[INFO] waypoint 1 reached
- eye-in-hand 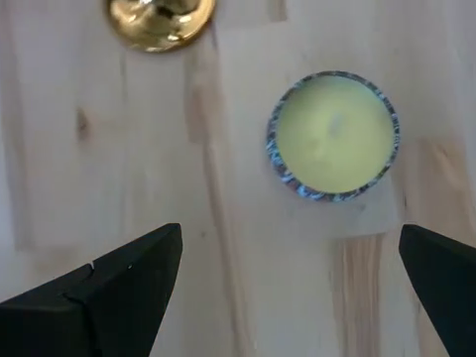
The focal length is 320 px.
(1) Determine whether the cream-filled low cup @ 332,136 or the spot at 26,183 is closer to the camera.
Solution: The cream-filled low cup @ 332,136
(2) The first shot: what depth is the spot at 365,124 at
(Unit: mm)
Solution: Around 151 mm
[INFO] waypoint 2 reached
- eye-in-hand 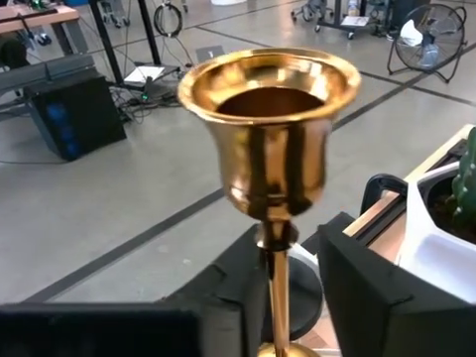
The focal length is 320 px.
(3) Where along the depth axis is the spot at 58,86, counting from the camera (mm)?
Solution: Around 2082 mm
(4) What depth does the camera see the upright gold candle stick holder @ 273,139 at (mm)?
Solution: Around 66 mm
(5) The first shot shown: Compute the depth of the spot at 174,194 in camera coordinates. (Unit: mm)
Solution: Around 188 mm
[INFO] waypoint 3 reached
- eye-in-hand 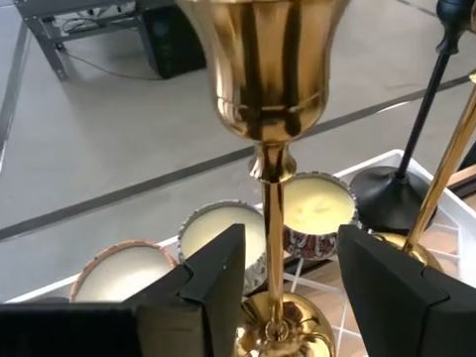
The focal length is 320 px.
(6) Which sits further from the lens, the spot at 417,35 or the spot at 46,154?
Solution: The spot at 417,35
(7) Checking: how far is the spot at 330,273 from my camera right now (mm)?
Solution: Around 366 mm
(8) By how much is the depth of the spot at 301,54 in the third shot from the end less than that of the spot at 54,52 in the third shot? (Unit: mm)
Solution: 2277 mm
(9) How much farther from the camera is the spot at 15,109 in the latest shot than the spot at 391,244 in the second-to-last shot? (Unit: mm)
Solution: 1900 mm
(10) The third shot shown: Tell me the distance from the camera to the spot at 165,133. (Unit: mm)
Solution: Around 1997 mm
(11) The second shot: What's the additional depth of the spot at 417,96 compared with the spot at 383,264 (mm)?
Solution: Around 2508 mm
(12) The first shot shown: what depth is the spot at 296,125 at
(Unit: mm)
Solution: Around 155 mm
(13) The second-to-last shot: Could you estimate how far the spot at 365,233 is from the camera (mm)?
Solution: Around 437 mm
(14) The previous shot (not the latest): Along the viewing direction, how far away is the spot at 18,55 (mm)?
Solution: Around 2723 mm
